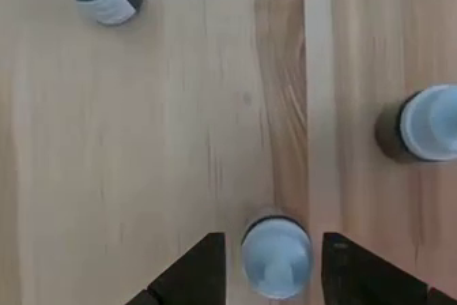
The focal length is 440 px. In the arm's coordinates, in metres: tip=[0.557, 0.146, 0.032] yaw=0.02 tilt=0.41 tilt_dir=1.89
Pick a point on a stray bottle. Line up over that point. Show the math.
Stray bottle: at (438, 125)
Spot straight below the gripper: (279, 249)
Error right in the picture ≈ 0.035 m
Error up in the picture ≈ 0.029 m
Picture right, in the arm's axes = (cos(yaw), sin(yaw)) = (cos(0.02), sin(0.02)) = (1.000, 0.020)
Picture up, in the arm's axes = (-sin(yaw), cos(yaw)) = (-0.020, 1.000)
Move = error right * picture right + error up * picture up = 0.035 * (1.000, 0.020) + 0.029 * (-0.020, 1.000) = (0.034, 0.030) m
Target = tip + move = (0.557, 0.146) + (0.034, 0.030) = (0.591, 0.176) m
Distance to move = sqrt(0.034^2 + 0.030^2) = 0.045 m
Lined up to begin with (within 0.02 m)? 0.045 >= 0.02, so no
